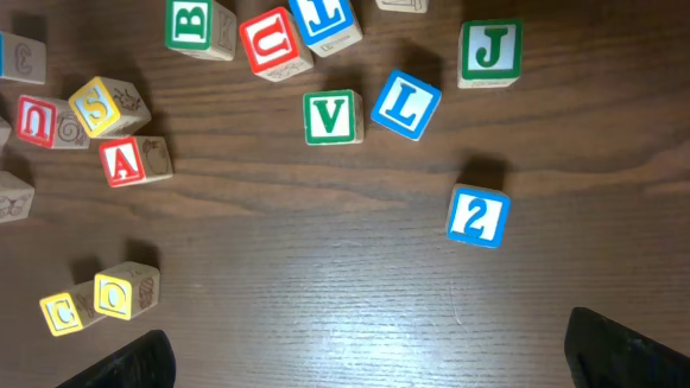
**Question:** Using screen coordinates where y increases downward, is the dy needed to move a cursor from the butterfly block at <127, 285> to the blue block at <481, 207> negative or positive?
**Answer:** negative

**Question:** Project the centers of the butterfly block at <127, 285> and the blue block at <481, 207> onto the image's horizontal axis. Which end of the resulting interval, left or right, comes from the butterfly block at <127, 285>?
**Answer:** left

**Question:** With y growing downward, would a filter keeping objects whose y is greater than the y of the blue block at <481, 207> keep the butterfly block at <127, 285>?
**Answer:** yes

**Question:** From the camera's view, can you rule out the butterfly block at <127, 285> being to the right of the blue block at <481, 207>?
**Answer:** yes

